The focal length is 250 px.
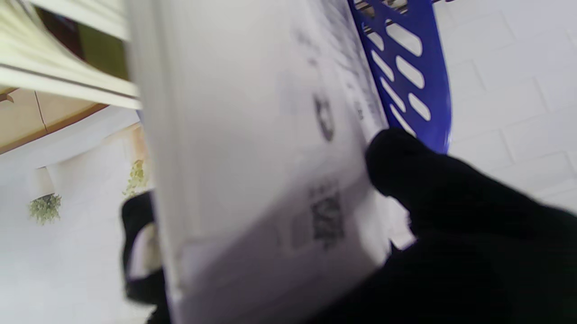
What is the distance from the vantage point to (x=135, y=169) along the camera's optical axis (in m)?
0.453

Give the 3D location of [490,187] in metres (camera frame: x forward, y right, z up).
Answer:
(0.059, 0.051, -0.006)

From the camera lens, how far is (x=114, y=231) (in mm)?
461

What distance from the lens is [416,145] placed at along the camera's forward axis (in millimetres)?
80

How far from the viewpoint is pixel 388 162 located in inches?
3.21

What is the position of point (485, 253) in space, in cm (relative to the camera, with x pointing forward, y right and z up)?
(4.7, 4.0, -1.8)

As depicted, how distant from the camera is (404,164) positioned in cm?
7.7

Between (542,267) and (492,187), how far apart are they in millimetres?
20

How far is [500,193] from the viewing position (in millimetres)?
57

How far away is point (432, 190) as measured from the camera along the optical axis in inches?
2.59

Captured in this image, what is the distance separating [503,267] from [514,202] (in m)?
0.018

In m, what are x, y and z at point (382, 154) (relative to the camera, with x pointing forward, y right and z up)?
(0.084, 0.035, 0.003)

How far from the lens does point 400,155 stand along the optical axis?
3.14 inches

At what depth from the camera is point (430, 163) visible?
0.234ft
